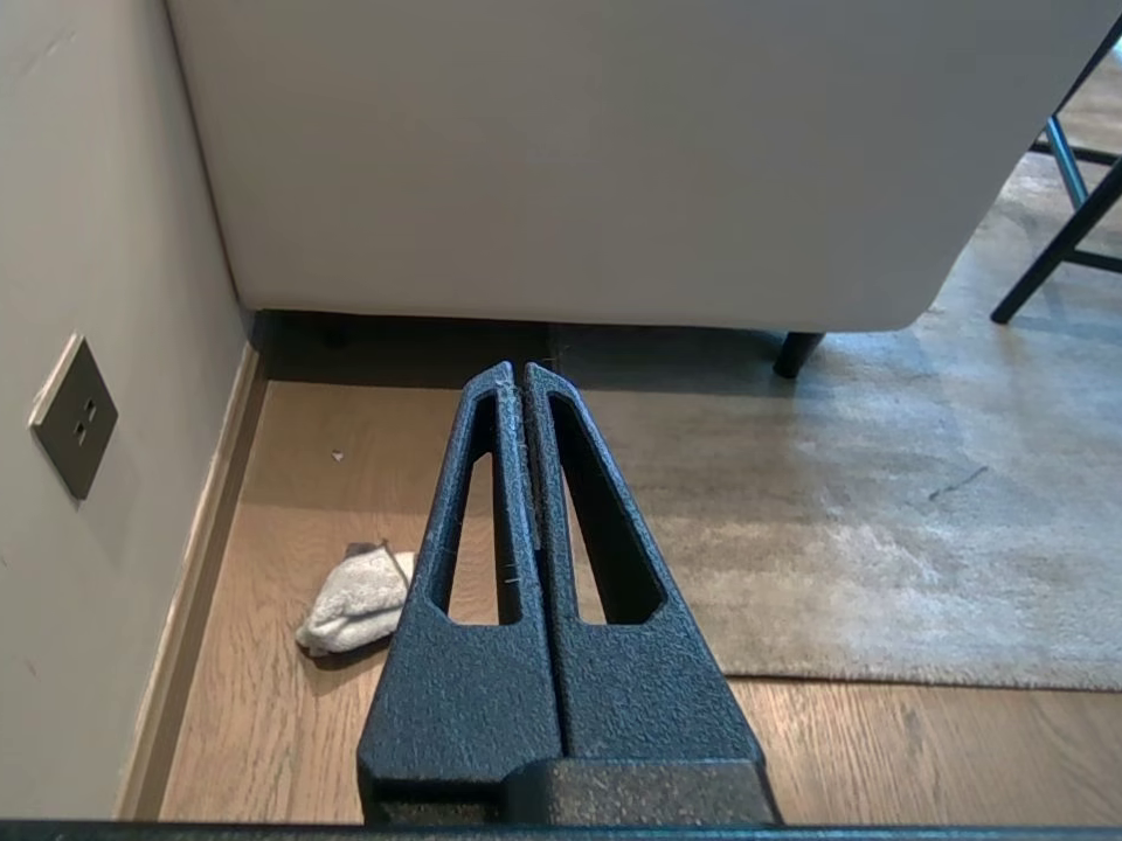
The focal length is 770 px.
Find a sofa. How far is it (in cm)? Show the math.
Pixel: (581, 151)
Edges: (206, 167), (1013, 167)
Size in pixels = 1013 - 206 = 807 px
Actual size ≈ 82.6 cm
Depth = focal length * actual size / size in pixels = 770 * 82.6 / 807 = 78.8 cm
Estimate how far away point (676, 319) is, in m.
0.935
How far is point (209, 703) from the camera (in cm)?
77.0
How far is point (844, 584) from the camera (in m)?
0.874
